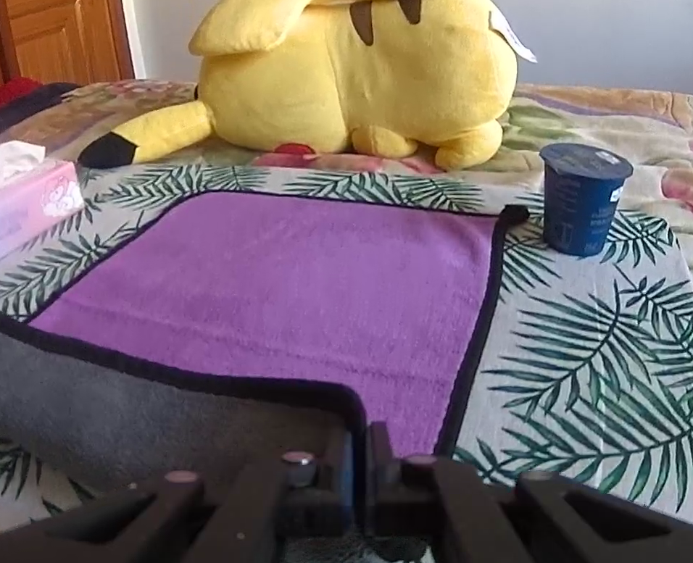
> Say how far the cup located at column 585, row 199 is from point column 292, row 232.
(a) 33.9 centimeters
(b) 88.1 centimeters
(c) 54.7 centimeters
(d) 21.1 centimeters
(d)
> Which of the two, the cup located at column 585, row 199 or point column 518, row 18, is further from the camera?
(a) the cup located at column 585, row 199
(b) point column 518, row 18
(b)
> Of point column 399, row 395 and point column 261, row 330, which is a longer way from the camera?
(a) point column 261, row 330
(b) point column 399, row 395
(a)
